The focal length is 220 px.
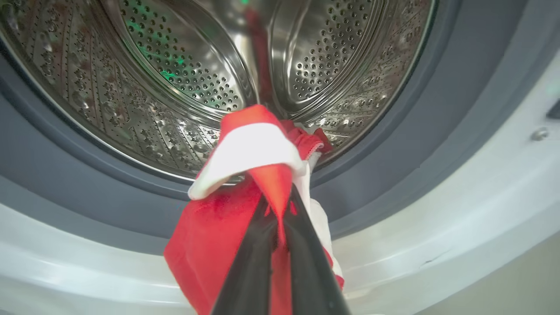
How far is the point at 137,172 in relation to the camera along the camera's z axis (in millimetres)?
214

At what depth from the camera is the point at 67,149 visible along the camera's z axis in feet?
0.555

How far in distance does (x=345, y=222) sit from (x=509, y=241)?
0.133 meters

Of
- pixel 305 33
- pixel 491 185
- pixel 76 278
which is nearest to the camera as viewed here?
pixel 491 185

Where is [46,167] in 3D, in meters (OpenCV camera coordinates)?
(-0.174, 0.011, 0.149)

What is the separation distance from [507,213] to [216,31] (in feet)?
1.518

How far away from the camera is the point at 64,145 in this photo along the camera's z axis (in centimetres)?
16.8

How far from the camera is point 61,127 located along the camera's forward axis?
0.171m

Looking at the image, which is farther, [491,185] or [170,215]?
[170,215]

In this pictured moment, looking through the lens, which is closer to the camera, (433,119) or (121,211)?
(433,119)

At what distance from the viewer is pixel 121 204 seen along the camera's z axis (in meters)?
0.183

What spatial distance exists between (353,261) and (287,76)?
360 mm

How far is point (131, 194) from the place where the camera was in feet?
0.638

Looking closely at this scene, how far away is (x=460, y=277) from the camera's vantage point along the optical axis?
0.684 ft

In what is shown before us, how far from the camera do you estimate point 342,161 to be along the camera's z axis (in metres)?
0.212

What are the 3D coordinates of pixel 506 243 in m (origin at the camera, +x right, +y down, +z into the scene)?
(0.184, 0.074, 0.162)

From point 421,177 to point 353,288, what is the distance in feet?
0.507

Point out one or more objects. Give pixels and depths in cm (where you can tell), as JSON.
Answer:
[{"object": "steel drum", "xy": [183, 74], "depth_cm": 41.8}, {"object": "clothes", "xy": [210, 244]}, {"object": "washing machine", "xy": [481, 210], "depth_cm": 15.6}, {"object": "grey gasket", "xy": [393, 144], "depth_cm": 16.2}]
